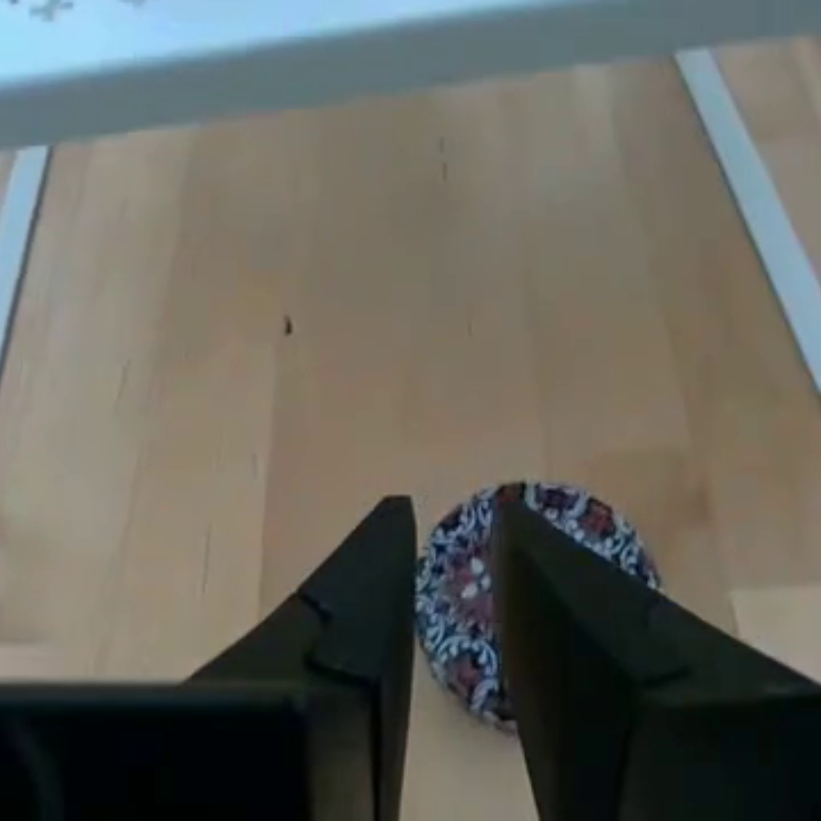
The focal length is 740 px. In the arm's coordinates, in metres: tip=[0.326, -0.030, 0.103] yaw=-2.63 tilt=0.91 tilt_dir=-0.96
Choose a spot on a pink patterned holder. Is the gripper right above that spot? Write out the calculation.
Pink patterned holder: at (454, 584)
Going straight down, the gripper lands at: (473, 657)
Gap right in the picture ~ -0.004 m
Gap up in the picture ~ 0.017 m
Picture right, in the arm's axes = (cos(yaw), sin(yaw)) = (cos(-2.63), sin(-2.63)) = (-0.872, -0.490)
Picture up, in the arm's axes = (-sin(yaw), cos(yaw)) = (0.490, -0.872)
Move = gap right * picture right + gap up * picture up = -0.004 * (-0.872, -0.490) + 0.017 * (0.490, -0.872) = (0.012, -0.013) m
Goal = tip + move = (0.326, -0.030) + (0.012, -0.013) = (0.338, -0.043) m
Distance to move = sqrt(0.012**2 + (-0.013)**2) = 0.018 m
Lined up (within 0.02 m)? 0.018 < 0.02, so yes
